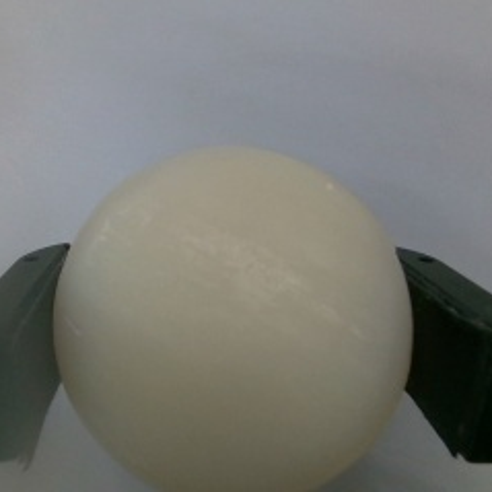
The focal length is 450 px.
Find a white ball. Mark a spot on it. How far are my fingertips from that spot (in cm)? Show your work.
Where the fingertips would meet: at (219, 270), depth ≈ 11.2 cm
White ball: at (235, 322), depth ≈ 6.5 cm
Forward = object depth - fingertip depth = 6.5 - 11.2 = -4.7 cm
Right of the fingertips ≈ -0.1 cm
Down from the fingertips ≈ 0.5 cm
Straight-line distance = sqrt(forward^2 + right^2 + down^2) = sqrt((-4.7)^2 + (-0.1)^2 + 0.5^2) = 4.7 cm
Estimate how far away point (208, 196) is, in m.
0.071
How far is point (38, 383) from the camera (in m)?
0.076
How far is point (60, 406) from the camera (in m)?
0.126
